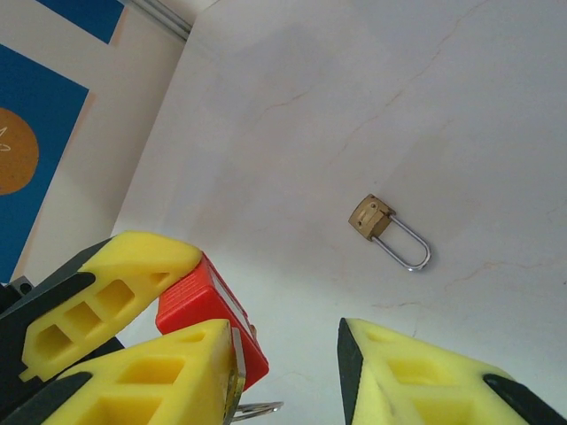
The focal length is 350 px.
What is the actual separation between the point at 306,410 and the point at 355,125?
0.249 metres

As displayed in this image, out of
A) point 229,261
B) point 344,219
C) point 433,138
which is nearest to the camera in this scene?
point 433,138

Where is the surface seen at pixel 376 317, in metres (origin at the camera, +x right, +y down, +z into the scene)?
(0.069, 0.076, 0.252)

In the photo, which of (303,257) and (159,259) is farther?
(303,257)

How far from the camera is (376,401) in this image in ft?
0.201

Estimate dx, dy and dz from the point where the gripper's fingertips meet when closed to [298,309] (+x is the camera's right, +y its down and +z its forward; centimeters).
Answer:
(1.3, 5.2, 21.2)

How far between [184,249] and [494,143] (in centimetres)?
21.4

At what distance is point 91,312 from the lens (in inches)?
4.73

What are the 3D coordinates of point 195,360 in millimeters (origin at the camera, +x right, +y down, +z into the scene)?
(-17, 29, 69)

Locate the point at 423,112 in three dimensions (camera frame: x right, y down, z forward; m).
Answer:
(0.114, -0.081, 0.280)

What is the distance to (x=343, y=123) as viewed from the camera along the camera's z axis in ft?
1.119

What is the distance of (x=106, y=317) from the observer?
11.9 centimetres

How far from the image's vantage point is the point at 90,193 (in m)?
0.729

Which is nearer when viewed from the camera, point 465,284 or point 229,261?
point 465,284

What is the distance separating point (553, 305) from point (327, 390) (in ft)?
0.522

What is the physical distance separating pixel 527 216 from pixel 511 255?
25 mm

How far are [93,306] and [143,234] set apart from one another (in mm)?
34

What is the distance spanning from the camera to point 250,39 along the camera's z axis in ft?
1.803

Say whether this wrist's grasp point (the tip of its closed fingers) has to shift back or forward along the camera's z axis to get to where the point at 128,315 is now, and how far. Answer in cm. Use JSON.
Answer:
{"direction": "forward", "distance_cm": 2.7}

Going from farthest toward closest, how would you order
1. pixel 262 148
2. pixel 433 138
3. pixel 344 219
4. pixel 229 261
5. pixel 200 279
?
pixel 262 148
pixel 229 261
pixel 344 219
pixel 433 138
pixel 200 279

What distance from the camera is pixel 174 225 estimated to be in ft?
1.726

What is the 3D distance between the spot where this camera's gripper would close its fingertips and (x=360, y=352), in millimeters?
27

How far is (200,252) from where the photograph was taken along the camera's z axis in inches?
5.40

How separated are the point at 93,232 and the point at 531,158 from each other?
0.768 m

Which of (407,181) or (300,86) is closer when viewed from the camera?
(407,181)

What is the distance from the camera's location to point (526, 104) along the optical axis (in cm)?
22.6

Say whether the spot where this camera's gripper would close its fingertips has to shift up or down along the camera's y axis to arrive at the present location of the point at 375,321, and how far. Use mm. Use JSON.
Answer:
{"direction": "down", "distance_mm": 46}
